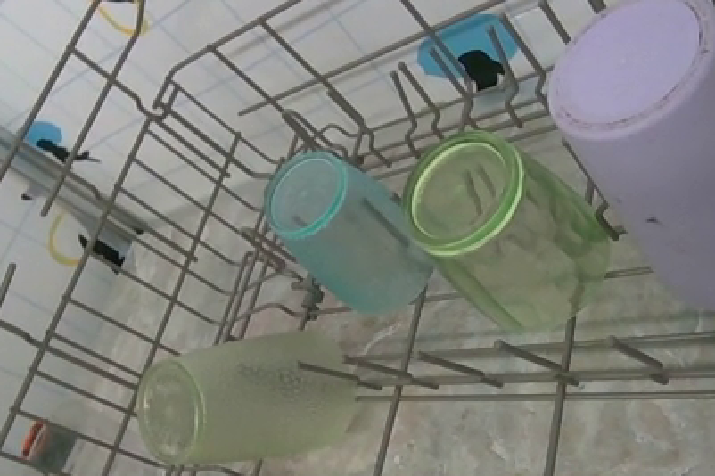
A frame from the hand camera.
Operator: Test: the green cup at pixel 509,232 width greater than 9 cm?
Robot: No
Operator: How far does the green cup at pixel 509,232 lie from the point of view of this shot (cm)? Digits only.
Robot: 31.2
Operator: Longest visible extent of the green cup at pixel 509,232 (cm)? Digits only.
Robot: 11.1
